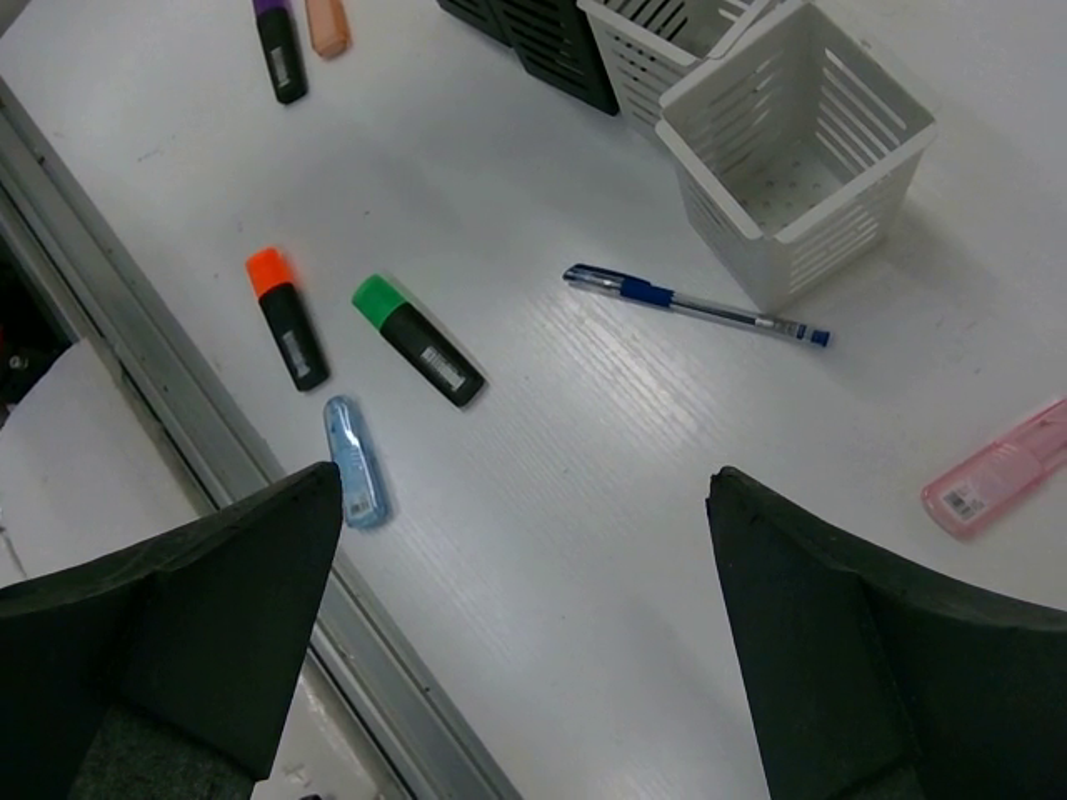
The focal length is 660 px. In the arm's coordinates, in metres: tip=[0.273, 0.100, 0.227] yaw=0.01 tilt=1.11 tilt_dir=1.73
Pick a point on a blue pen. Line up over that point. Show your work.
Blue pen: pixel (692, 304)
Where the gripper would land: (656, 513)
Gap right in the picture ≈ 0.025 m
Gap up in the picture ≈ 0.113 m
Picture right, in the arm's axes = (cos(yaw), sin(yaw)) = (cos(0.01), sin(0.01)) = (1.000, 0.010)
Picture up, in the arm's axes = (-sin(yaw), cos(yaw)) = (-0.010, 1.000)
Move = gap right × picture right + gap up × picture up = 0.025 × (1.000, 0.010) + 0.113 × (-0.010, 1.000) = (0.024, 0.113) m
Goal = tip + move = (0.273, 0.100) + (0.024, 0.113) = (0.297, 0.213) m
Length of the move = √(0.024² + 0.113²) = 0.116 m
Lined up already (within 0.02 m)? 0.116 ≥ 0.02, so no
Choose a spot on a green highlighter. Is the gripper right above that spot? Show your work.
Green highlighter: pixel (419, 342)
Where the gripper would land: (656, 513)
Gap right in the picture ≈ -0.137 m
Gap up in the picture ≈ 0.103 m
Picture right, in the arm's axes = (cos(yaw), sin(yaw)) = (cos(0.01), sin(0.01)) = (1.000, 0.010)
Picture up, in the arm's axes = (-sin(yaw), cos(yaw)) = (-0.010, 1.000)
Move = gap right × picture right + gap up × picture up = -0.137 × (1.000, 0.010) + 0.103 × (-0.010, 1.000) = (-0.138, 0.102) m
Goal = tip + move = (0.273, 0.100) + (-0.138, 0.102) = (0.135, 0.202) m
Length of the move = √((-0.138)² + 0.102²) = 0.172 m
Lined up (within 0.02 m)? 0.172 ≥ 0.02, so no
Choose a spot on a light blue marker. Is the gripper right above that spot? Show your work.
Light blue marker: pixel (354, 462)
Where the gripper would land: (656, 513)
Gap right in the picture ≈ -0.181 m
Gap up in the picture ≈ 0.033 m
Picture right, in the arm's axes = (cos(yaw), sin(yaw)) = (cos(0.01), sin(0.01)) = (1.000, 0.010)
Picture up, in the arm's axes = (-sin(yaw), cos(yaw)) = (-0.010, 1.000)
Move = gap right × picture right + gap up × picture up = -0.181 × (1.000, 0.010) + 0.033 × (-0.010, 1.000) = (-0.181, 0.031) m
Goal = tip + move = (0.273, 0.100) + (-0.181, 0.031) = (0.092, 0.131) m
Length of the move = √((-0.181)² + 0.031²) = 0.184 m
Lined up (within 0.02 m)? 0.184 ≥ 0.02, so no
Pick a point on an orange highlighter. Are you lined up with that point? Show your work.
Orange highlighter: pixel (287, 319)
Where the gripper would land: (656, 513)
Gap right in the picture ≈ -0.237 m
Gap up in the picture ≈ 0.129 m
Picture right, in the arm's axes = (cos(yaw), sin(yaw)) = (cos(0.01), sin(0.01)) = (1.000, 0.010)
Picture up, in the arm's axes = (-sin(yaw), cos(yaw)) = (-0.010, 1.000)
Move = gap right × picture right + gap up × picture up = -0.237 × (1.000, 0.010) + 0.129 × (-0.010, 1.000) = (-0.238, 0.127) m
Goal = tip + move = (0.273, 0.100) + (-0.238, 0.127) = (0.035, 0.227) m
Length of the move = √((-0.238)² + 0.127²) = 0.270 m
Lined up (within 0.02 m)? 0.270 ≥ 0.02, so no
